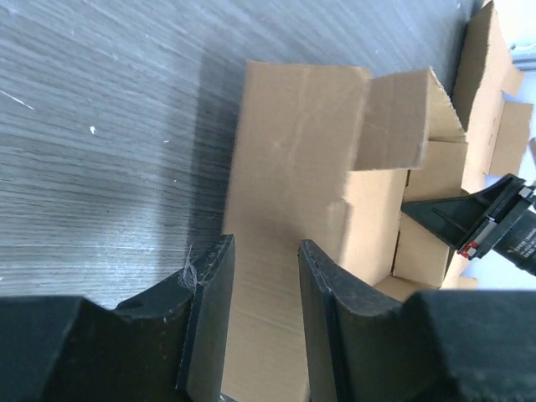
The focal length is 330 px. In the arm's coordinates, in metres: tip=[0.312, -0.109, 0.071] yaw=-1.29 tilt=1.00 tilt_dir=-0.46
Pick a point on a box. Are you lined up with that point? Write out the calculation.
Box: pixel (330, 137)
Spot straight below the gripper: (186, 215)
Gap right in the image ≈ 0.031 m
Gap up in the image ≈ 0.045 m
Image right, in the arm's axes = (cos(yaw), sin(yaw)) = (cos(-1.29), sin(-1.29)) = (0.277, -0.961)
Image up, in the arm's axes = (-sin(yaw), cos(yaw)) = (0.961, 0.277)
Move = gap right * image right + gap up * image up = 0.031 * (0.277, -0.961) + 0.045 * (0.961, 0.277) = (0.052, -0.017) m
Target = tip + move = (0.312, -0.109) + (0.052, -0.017) = (0.364, -0.126) m
Length of the move = sqrt(0.052^2 + (-0.017)^2) = 0.055 m
Lined up (within 0.02 m)? 0.055 >= 0.02, so no
